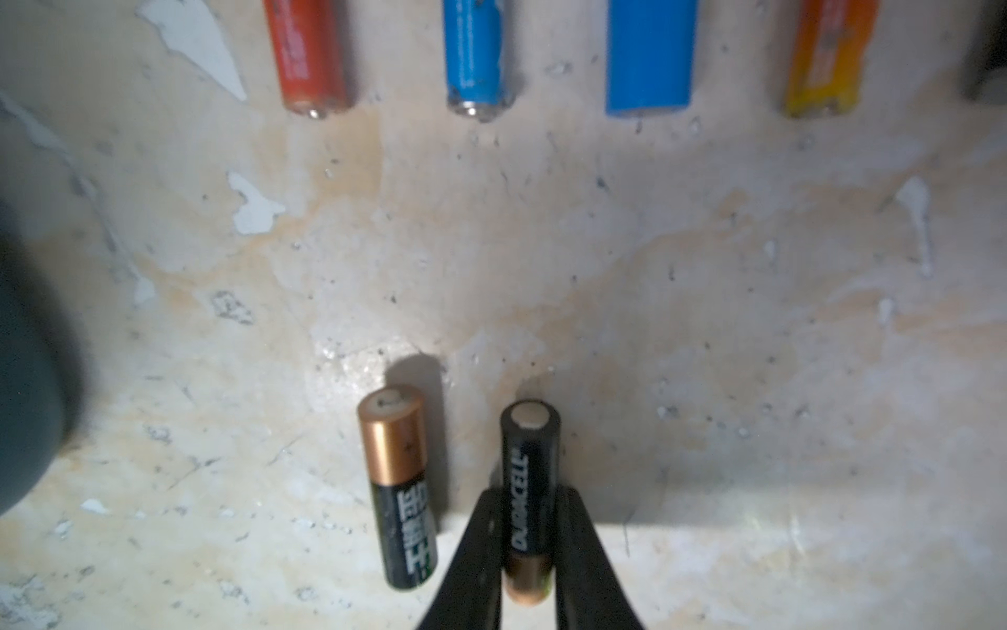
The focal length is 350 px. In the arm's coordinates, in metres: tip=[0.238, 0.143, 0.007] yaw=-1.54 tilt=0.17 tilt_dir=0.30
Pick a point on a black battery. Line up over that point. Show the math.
Black battery: pixel (531, 453)
Where the gripper would land: (515, 511)
Error right in the picture ≈ 0.004 m
Error up in the picture ≈ 0.028 m
Picture right, in the arm's axes = (cos(yaw), sin(yaw)) = (cos(-1.54), sin(-1.54)) = (0.031, -1.000)
Picture up, in the arm's axes = (-sin(yaw), cos(yaw)) = (1.000, 0.031)
Move = error right * picture right + error up * picture up = 0.004 * (0.031, -1.000) + 0.028 * (1.000, 0.031) = (0.028, -0.003) m
New position = tip + move = (0.238, 0.143) + (0.028, -0.003) = (0.266, 0.140) m
Length of the move = sqrt(0.028^2 + (-0.003)^2) = 0.028 m
Already lined up (within 0.02 m)? 0.028 >= 0.02, so no
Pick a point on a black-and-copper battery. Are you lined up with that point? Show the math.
Black-and-copper battery: pixel (400, 491)
Where the gripper would land: (515, 511)
Error right in the picture ≈ -0.024 m
Error up in the picture ≈ 0.017 m
Picture right, in the arm's axes = (cos(yaw), sin(yaw)) = (cos(-1.54), sin(-1.54)) = (0.031, -1.000)
Picture up, in the arm's axes = (-sin(yaw), cos(yaw)) = (1.000, 0.031)
Move = error right * picture right + error up * picture up = -0.024 * (0.031, -1.000) + 0.017 * (1.000, 0.031) = (0.016, 0.025) m
New position = tip + move = (0.238, 0.143) + (0.016, 0.025) = (0.254, 0.168) m
Length of the move = sqrt(0.016^2 + 0.025^2) = 0.030 m
Lined up (within 0.02 m)? 0.030 >= 0.02, so no
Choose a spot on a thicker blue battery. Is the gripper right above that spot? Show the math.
Thicker blue battery: pixel (651, 54)
Where the gripper would land: (515, 511)
Error right in the picture ≈ 0.021 m
Error up in the picture ≈ 0.095 m
Picture right, in the arm's axes = (cos(yaw), sin(yaw)) = (cos(-1.54), sin(-1.54)) = (0.031, -1.000)
Picture up, in the arm's axes = (-sin(yaw), cos(yaw)) = (1.000, 0.031)
Move = error right * picture right + error up * picture up = 0.021 * (0.031, -1.000) + 0.095 * (1.000, 0.031) = (0.096, -0.018) m
New position = tip + move = (0.238, 0.143) + (0.096, -0.018) = (0.334, 0.125) m
Length of the move = sqrt(0.096^2 + (-0.018)^2) = 0.098 m
Lined up (within 0.02 m)? 0.098 >= 0.02, so no
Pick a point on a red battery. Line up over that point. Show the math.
Red battery: pixel (311, 54)
Where the gripper would land: (515, 511)
Error right in the picture ≈ -0.033 m
Error up in the picture ≈ 0.097 m
Picture right, in the arm's axes = (cos(yaw), sin(yaw)) = (cos(-1.54), sin(-1.54)) = (0.031, -1.000)
Picture up, in the arm's axes = (-sin(yaw), cos(yaw)) = (1.000, 0.031)
Move = error right * picture right + error up * picture up = -0.033 * (0.031, -1.000) + 0.097 * (1.000, 0.031) = (0.096, 0.036) m
New position = tip + move = (0.238, 0.143) + (0.096, 0.036) = (0.334, 0.179) m
Length of the move = sqrt(0.096^2 + 0.036^2) = 0.103 m
Already lined up (within 0.02 m)? 0.103 >= 0.02, so no
